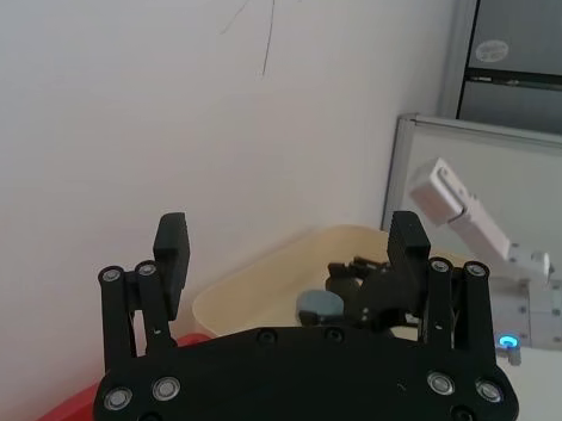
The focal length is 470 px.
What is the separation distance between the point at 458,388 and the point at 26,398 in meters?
0.378

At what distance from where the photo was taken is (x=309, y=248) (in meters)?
0.704

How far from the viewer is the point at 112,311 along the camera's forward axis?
5.63 inches

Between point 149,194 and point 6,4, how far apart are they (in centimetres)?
20.0

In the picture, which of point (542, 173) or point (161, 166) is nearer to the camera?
point (161, 166)

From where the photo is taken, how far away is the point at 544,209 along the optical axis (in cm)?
83.1

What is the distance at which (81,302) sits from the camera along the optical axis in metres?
0.403

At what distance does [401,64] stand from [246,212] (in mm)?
471

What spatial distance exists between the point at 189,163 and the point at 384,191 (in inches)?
22.93

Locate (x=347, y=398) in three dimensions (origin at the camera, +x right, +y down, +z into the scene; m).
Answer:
(0.015, 0.042, 0.107)

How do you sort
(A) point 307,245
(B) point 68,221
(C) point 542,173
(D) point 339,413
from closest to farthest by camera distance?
(D) point 339,413 → (B) point 68,221 → (A) point 307,245 → (C) point 542,173

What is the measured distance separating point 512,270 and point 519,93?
0.821 meters

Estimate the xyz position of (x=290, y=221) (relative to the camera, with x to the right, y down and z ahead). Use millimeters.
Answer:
(14, 15, 686)

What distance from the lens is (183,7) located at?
0.407 meters

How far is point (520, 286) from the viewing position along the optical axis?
0.369 metres

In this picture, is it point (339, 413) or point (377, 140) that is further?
point (377, 140)

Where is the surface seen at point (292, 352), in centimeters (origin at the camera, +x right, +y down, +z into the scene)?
(0.3, 3.5, 11.8)

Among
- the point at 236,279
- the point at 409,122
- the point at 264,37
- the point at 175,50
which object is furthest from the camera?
the point at 409,122

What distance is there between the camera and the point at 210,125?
48.7 cm

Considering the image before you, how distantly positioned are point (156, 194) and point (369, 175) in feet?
1.712

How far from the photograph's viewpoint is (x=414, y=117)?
90.4 cm

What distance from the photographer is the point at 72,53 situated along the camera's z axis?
1.096 ft
